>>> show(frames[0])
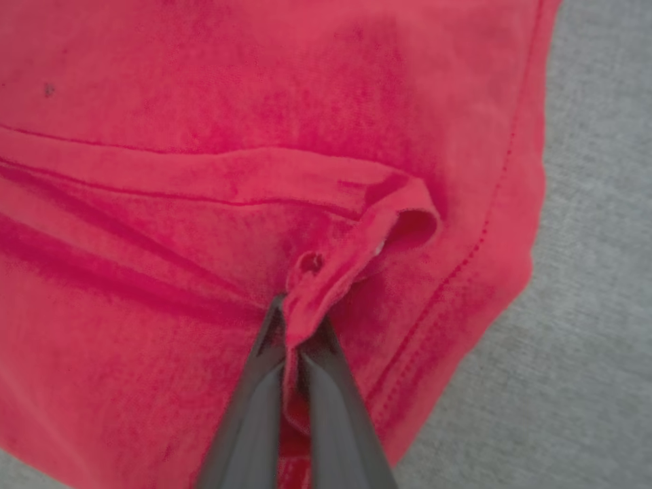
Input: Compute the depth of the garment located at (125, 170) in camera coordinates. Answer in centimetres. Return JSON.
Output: {"answer_cm": 9.9}
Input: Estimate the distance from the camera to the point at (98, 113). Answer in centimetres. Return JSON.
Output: {"answer_cm": 10.1}
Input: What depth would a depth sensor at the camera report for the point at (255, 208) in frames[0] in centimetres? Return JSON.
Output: {"answer_cm": 9.5}
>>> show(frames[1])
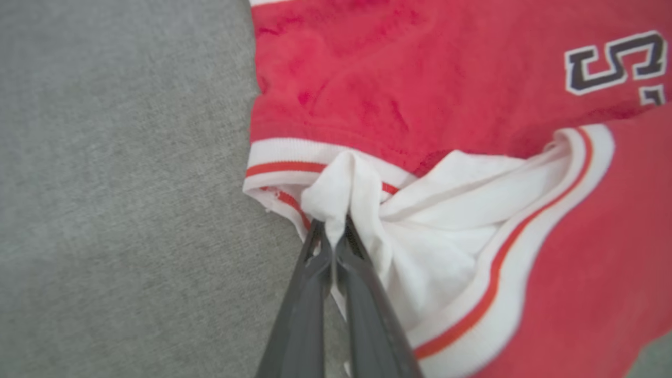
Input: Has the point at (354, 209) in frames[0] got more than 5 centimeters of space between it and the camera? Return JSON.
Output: {"answer": true}
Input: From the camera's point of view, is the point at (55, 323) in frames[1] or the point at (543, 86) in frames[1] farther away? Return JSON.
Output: {"answer": "point at (543, 86) in frames[1]"}
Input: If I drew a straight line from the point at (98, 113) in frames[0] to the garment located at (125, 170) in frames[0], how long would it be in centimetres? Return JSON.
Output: {"answer_cm": 2.3}
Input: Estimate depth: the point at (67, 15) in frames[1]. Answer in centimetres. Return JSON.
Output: {"answer_cm": 11.3}
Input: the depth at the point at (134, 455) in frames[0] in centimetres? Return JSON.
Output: {"answer_cm": 9.2}
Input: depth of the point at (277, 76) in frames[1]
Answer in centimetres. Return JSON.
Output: {"answer_cm": 11.0}
